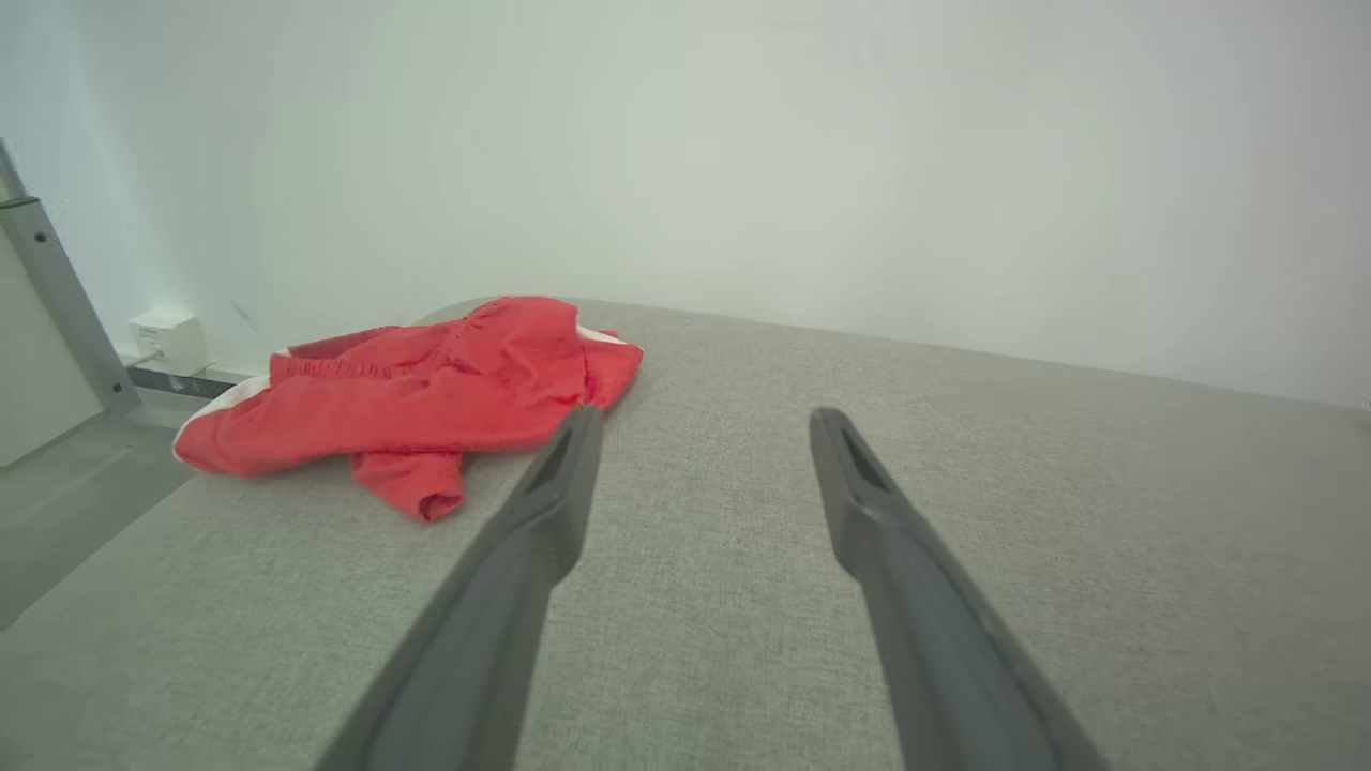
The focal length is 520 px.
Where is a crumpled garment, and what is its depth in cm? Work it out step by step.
Pixel: (430, 386)
Edges: (203, 471), (638, 369)
Apparent span = sqrt((638 - 203)^2 + (471 - 369)^2) = 447 px
Real span ≈ 25.4 cm
Distance from the camera = focal length * real span / apparent span = 520 * 25.4 / 447 = 29.5 cm
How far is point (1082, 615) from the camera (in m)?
0.221
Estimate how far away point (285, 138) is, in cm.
63.5
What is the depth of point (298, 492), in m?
0.266
